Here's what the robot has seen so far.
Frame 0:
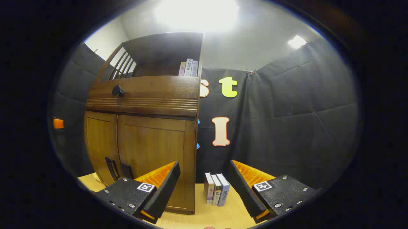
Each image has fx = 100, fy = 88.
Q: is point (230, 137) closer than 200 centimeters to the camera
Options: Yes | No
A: Yes
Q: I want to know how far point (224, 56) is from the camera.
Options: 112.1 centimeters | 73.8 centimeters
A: 112.1 centimeters
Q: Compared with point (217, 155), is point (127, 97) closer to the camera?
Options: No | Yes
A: Yes
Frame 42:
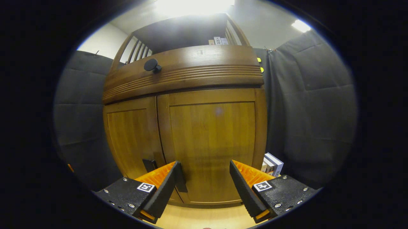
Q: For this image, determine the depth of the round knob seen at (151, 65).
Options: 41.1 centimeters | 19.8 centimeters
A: 19.8 centimeters
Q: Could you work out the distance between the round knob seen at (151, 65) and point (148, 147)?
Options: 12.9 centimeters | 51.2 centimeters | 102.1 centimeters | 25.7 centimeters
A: 25.7 centimeters
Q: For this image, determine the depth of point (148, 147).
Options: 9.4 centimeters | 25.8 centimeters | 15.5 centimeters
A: 25.8 centimeters
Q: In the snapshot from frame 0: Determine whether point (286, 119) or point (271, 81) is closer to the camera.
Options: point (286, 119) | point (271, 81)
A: point (286, 119)
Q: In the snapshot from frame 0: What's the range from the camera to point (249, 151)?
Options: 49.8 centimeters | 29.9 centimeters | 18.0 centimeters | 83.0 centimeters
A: 83.0 centimeters
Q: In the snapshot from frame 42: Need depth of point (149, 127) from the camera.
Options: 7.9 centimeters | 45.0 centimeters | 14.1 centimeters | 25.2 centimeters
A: 25.2 centimeters
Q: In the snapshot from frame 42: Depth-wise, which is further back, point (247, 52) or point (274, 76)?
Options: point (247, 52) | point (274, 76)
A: point (274, 76)
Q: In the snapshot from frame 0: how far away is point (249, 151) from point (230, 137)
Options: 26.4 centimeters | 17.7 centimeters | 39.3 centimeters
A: 26.4 centimeters
